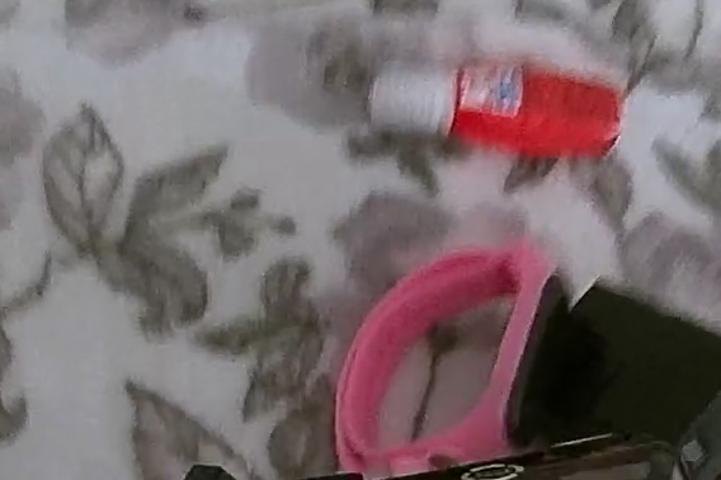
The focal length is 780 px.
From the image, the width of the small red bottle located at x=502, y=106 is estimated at 1.1 inches.
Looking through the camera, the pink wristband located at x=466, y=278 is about 7.6 inches away.
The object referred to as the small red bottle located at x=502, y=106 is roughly 2.9 inches long.
